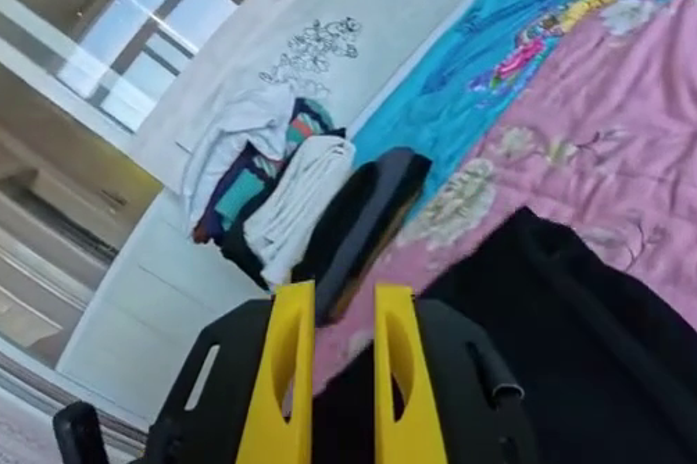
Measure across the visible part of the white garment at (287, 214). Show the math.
Real size: about 31.2 cm
Opposite edges: (261, 260), (334, 137)
Size in pixels = sqrt((334 - 261)^2 + (260 - 137)^2) = 143 px
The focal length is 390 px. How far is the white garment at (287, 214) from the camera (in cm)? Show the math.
Depth = focal length * real size / size in pixels = 390 * 31.2 / 143 = 85.1 cm
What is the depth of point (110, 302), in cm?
136.7
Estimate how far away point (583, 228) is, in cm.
40.5
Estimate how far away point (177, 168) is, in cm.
114.6
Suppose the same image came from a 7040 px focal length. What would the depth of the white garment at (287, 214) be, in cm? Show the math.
Depth = focal length * real size / size in pixels = 7040 * 31.2 / 143 = 1536.0 cm
